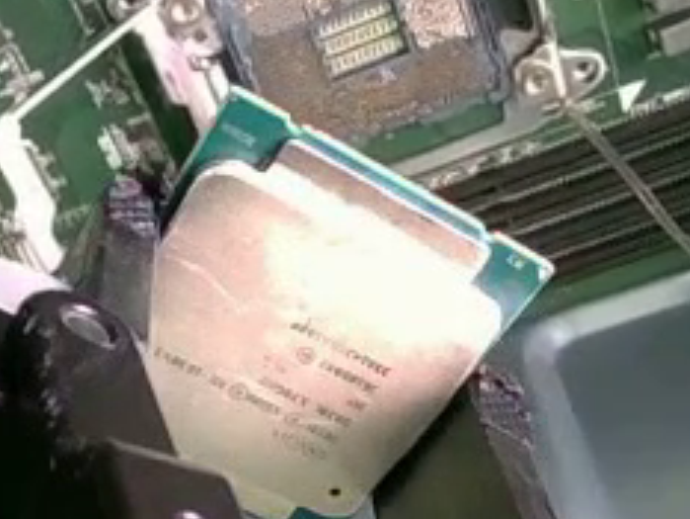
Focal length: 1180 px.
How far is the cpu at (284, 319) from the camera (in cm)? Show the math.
Real size: about 4.2 cm
Opposite edges: (158, 247), (443, 411)
Size in pixels = sqrt((443 - 158)^2 + (411 - 247)^2) = 329 px
Depth = focal length * real size / size in pixels = 1180 * 4.2 / 329 = 15.1 cm
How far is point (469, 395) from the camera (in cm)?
14.8
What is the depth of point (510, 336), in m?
0.318
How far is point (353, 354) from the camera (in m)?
0.147
